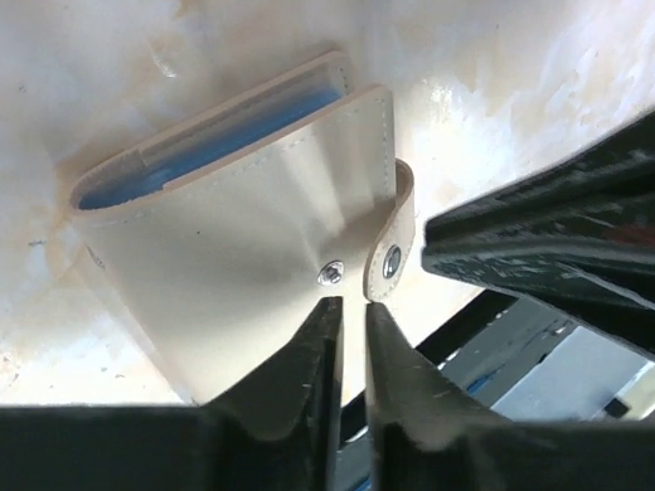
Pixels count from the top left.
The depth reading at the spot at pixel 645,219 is 0.092 meters.
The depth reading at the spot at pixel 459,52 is 0.165 meters.
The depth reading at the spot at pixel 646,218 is 0.092 meters.
